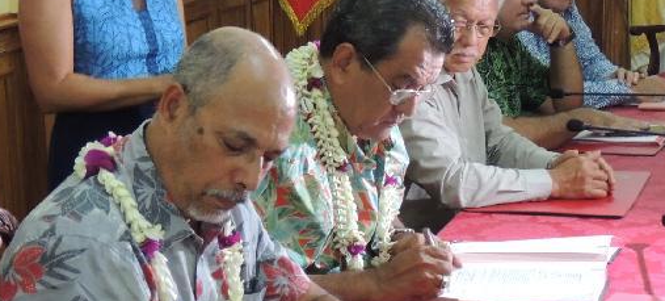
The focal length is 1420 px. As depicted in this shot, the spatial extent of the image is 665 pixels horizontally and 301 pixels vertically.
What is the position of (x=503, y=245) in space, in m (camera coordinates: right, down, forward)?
(0.30, 0.17, 2.53)

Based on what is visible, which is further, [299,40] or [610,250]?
[299,40]

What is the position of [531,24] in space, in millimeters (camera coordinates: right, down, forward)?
(565, -357, 4057)

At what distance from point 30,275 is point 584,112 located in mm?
2361

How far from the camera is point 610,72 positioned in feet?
14.6

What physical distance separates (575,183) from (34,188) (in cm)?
179

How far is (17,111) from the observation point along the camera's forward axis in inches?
155

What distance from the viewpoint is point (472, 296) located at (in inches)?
88.8

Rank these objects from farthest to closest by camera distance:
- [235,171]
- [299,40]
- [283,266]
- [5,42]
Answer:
[299,40] > [5,42] > [283,266] > [235,171]

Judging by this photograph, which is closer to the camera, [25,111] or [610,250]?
[610,250]

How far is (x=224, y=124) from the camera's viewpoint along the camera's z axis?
1735mm

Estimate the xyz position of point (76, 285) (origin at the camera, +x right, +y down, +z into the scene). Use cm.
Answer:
(-30, 16, 167)

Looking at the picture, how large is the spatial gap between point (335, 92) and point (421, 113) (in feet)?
1.79

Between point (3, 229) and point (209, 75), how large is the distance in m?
0.43

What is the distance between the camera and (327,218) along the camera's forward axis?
2380mm

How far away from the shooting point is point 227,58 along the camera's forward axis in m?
1.75

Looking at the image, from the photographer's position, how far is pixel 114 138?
186 centimetres

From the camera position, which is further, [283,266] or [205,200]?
[283,266]

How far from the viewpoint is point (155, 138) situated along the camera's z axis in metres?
1.80

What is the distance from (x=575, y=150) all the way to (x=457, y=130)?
27cm

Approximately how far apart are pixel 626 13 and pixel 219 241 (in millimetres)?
4832

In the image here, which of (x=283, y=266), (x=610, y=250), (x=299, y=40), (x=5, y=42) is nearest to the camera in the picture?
(x=283, y=266)

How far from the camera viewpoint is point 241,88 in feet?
5.71
